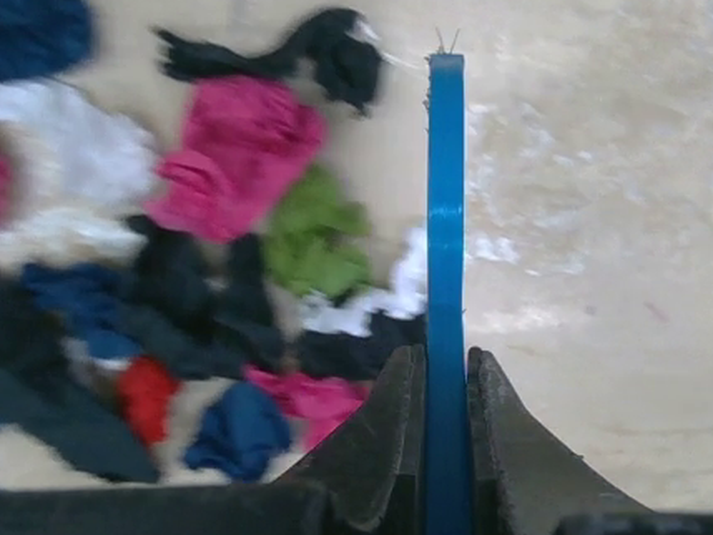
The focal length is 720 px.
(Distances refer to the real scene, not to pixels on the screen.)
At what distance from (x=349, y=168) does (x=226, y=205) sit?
0.192ft

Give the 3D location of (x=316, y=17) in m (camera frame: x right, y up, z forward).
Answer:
(-0.015, 0.097, 0.285)

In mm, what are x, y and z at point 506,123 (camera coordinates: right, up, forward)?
(67, 65, 320)

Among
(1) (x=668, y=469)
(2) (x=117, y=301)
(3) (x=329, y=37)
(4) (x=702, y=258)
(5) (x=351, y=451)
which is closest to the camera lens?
(5) (x=351, y=451)

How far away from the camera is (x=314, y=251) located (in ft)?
1.010

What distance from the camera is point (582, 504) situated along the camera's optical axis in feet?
0.241

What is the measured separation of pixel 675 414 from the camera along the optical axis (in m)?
0.360

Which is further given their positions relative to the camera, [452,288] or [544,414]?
[544,414]

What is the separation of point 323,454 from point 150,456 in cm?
25.0

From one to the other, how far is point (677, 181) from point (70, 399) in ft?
0.934

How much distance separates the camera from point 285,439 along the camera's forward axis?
0.330 meters

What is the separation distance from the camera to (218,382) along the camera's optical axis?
333mm

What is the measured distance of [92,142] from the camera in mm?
304

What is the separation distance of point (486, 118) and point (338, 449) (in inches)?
9.80

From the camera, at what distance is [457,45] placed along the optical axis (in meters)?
0.310

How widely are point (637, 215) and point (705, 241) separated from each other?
0.041 m

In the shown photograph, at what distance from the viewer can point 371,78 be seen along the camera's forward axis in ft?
0.964

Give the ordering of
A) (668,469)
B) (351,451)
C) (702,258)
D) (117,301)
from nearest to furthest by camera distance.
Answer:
(351,451), (117,301), (702,258), (668,469)

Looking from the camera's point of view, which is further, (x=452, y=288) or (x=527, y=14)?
(x=527, y=14)

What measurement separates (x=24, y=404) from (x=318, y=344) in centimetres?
11.5

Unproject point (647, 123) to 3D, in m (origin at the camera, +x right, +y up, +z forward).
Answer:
(0.136, 0.068, 0.325)

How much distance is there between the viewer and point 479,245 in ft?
1.085
